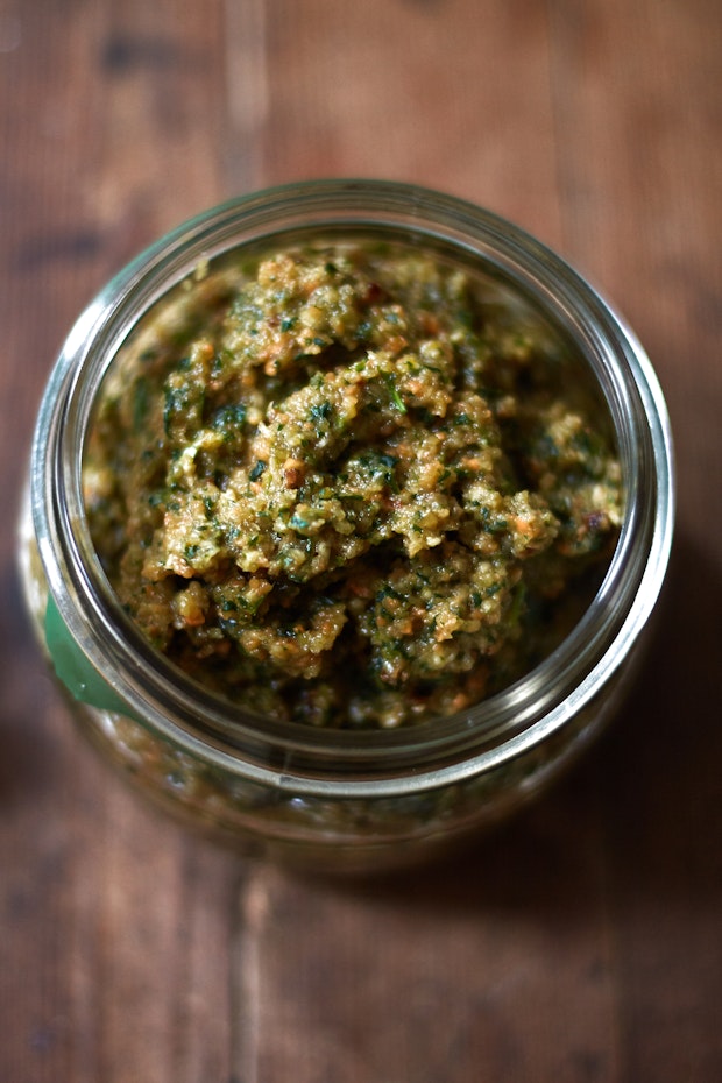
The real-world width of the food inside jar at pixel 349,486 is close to 8.6 centimetres.
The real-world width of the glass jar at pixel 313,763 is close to 10.2 centimetres.
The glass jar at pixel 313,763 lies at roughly 26.9 centimetres from the camera.
